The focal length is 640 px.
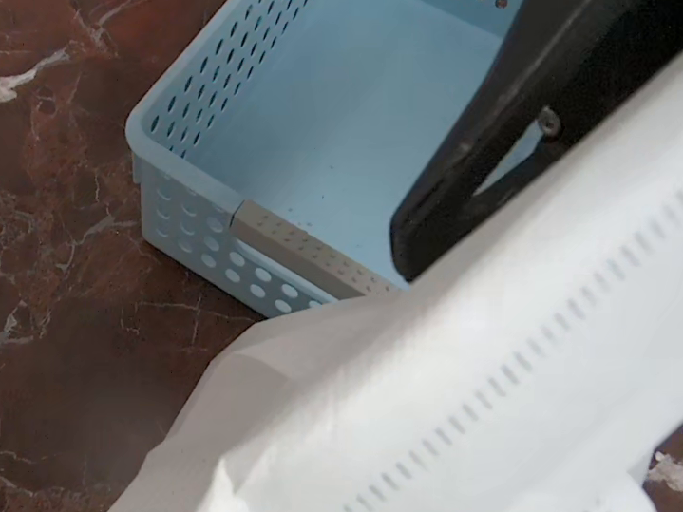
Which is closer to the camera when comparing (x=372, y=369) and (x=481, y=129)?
(x=372, y=369)

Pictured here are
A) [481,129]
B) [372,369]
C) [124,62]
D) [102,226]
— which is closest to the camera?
[372,369]

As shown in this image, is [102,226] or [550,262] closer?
[550,262]

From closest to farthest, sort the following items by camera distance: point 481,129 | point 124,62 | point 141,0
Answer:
point 481,129 → point 124,62 → point 141,0

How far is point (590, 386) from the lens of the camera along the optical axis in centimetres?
9.3

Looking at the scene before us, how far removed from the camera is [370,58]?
0.472m

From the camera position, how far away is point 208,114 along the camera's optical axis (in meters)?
0.370

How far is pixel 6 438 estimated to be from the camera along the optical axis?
0.887 feet

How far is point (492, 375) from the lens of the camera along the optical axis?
8.9 cm

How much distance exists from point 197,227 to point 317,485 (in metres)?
0.243

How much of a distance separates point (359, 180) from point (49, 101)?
197 mm

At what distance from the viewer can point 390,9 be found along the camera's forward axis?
502mm

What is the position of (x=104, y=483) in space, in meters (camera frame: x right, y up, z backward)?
(-0.108, -0.100, -0.275)

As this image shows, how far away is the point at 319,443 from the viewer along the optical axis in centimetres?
8.4

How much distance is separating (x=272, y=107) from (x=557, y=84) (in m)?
0.290

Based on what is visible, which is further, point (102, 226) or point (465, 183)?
point (102, 226)

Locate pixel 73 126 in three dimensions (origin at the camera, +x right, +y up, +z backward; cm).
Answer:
(-16.3, 7.7, -37.8)

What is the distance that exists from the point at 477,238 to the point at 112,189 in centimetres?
30.7

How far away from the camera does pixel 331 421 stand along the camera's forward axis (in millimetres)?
85

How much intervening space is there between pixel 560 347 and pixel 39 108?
0.370 m

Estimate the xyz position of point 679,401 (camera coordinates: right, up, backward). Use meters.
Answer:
(0.041, -0.019, -0.099)

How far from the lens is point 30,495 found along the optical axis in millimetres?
261
